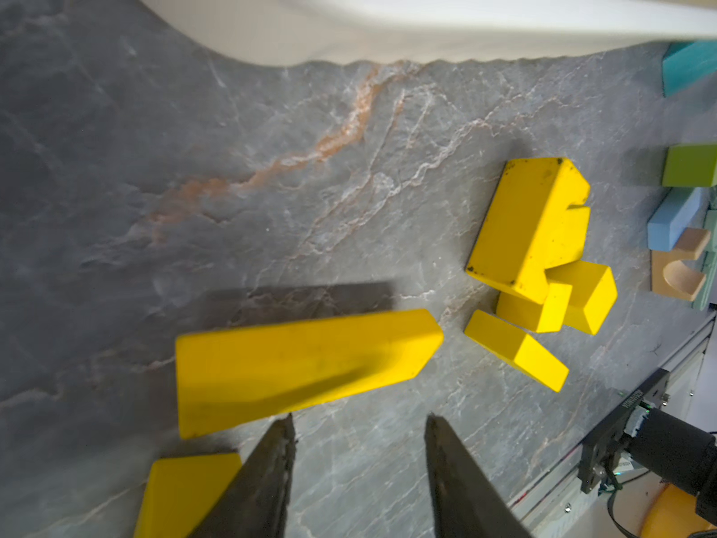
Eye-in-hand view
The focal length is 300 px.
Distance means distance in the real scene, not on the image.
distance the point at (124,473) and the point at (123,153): I'd say 3.6 inches.
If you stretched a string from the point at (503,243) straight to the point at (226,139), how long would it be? Roughly 4.8 inches.
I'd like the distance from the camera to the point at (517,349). 5.7 inches, roughly.
